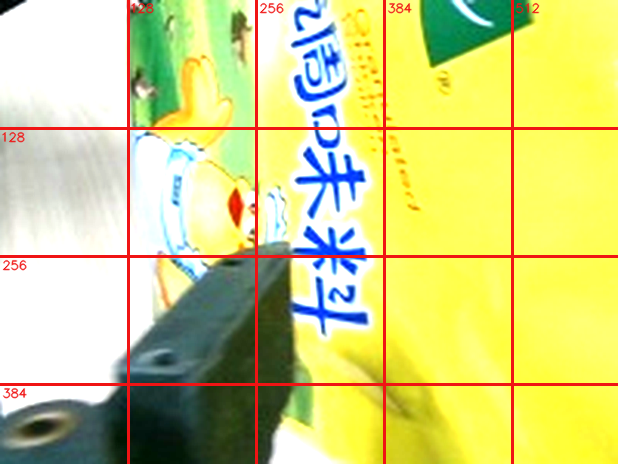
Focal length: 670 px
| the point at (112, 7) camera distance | 45cm. |
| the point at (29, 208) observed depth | 33cm. |
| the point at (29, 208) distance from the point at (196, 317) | 26cm. |
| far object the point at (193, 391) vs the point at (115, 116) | The point at (115, 116). |
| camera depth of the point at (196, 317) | 9cm. |
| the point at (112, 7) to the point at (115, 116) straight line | 13cm. |
